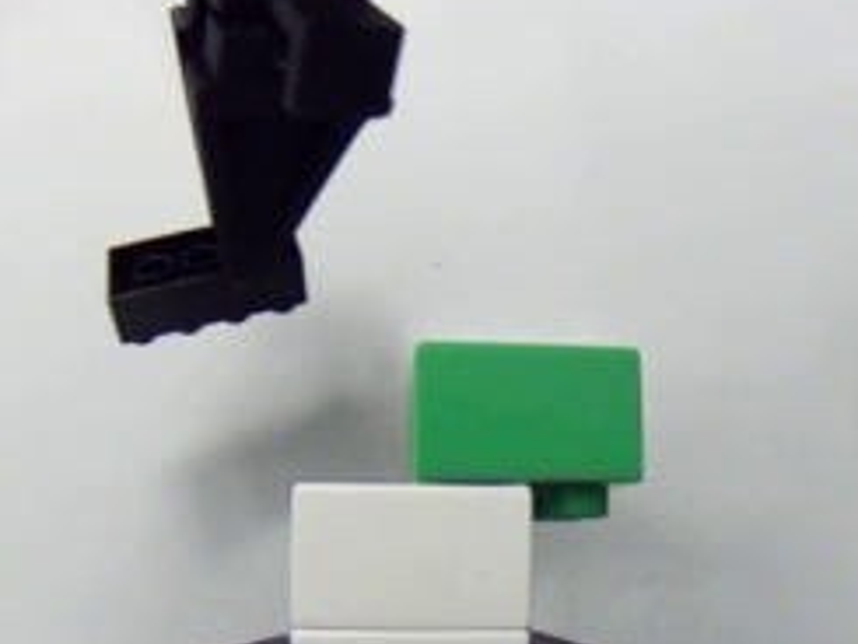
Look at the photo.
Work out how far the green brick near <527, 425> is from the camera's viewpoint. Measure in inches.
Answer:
4.3 in
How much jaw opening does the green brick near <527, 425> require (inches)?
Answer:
0.8 in
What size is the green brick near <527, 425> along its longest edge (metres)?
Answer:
0.032 m
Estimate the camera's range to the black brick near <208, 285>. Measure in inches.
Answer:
9.3 in
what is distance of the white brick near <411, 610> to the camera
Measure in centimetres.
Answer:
10.5 cm
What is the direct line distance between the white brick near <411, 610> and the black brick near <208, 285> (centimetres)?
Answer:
16.0 cm
